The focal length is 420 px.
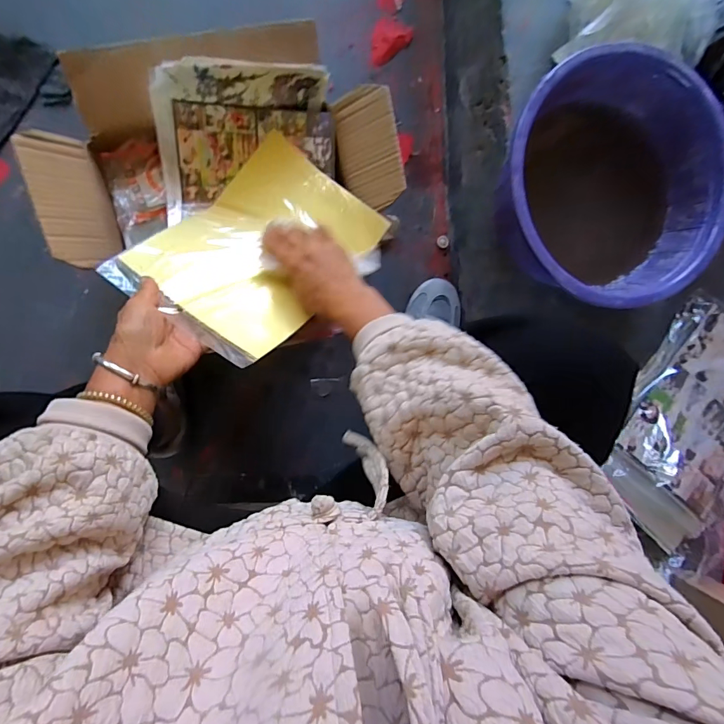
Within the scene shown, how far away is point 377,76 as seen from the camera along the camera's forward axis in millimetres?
714

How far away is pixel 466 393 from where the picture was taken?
0.905ft

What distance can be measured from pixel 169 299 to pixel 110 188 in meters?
0.201

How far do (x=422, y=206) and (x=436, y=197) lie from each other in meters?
0.036

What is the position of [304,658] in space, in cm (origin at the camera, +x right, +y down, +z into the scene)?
(-2.2, 11.2, 15.2)

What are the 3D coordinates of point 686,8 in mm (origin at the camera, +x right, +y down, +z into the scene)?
(368, -402, 512)

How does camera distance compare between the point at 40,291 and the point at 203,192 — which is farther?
the point at 40,291

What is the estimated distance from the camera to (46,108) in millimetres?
603

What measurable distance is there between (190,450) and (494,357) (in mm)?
523

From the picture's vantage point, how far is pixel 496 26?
59.0 centimetres

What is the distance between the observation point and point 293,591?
0.193 meters

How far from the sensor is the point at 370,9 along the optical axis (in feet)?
2.309

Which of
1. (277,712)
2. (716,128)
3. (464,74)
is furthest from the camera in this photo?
(464,74)

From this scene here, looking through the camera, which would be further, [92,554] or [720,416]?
[720,416]

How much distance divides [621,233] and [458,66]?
36.6 cm

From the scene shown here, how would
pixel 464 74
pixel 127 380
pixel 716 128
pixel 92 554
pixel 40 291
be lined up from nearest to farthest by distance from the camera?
pixel 92 554 → pixel 127 380 → pixel 716 128 → pixel 40 291 → pixel 464 74

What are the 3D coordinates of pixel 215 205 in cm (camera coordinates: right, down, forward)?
(-18.0, -18.9, 50.1)

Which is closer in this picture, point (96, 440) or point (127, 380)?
point (96, 440)

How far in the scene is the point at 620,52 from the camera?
48.9 centimetres

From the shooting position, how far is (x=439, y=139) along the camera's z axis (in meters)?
0.750

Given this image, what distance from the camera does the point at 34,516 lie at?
231 mm

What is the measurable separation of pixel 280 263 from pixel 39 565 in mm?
338

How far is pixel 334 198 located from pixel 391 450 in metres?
0.335
